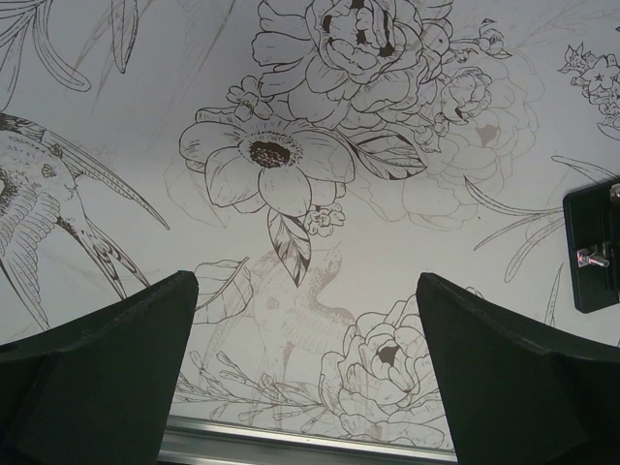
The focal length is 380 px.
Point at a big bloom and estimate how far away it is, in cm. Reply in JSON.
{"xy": [285, 165], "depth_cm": 22.0}
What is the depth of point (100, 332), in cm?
8.5
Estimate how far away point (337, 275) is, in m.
0.240
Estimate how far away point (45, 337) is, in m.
0.082
